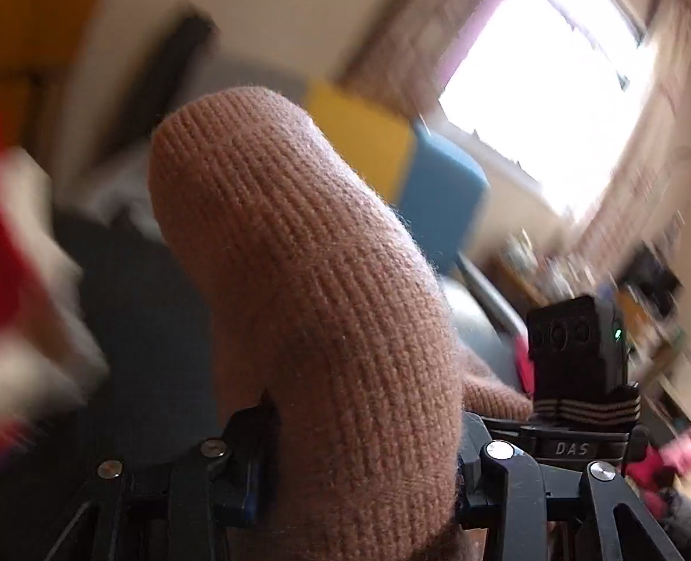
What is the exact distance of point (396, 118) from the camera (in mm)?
1185

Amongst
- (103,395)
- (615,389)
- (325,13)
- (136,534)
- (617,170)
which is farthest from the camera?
(617,170)

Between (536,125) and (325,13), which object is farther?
(536,125)

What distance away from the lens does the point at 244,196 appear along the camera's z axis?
9.0 centimetres

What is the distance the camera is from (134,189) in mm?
759

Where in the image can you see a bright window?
(548, 81)

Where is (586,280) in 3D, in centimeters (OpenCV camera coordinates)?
(127.7, -0.5, 159.0)

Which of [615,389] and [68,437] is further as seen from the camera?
[68,437]

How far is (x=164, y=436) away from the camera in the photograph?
10.71 inches

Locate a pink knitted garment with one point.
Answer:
[297, 255]

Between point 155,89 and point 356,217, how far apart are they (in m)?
1.208

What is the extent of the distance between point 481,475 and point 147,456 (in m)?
0.286

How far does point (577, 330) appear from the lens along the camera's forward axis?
18.3cm

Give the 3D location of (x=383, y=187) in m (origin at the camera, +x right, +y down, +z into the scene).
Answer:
(0.129, -0.316, 1.187)

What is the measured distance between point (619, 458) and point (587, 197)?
6.425 feet

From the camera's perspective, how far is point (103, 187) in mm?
639

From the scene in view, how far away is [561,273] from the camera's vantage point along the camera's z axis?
160.8 cm

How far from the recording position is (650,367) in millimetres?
2124
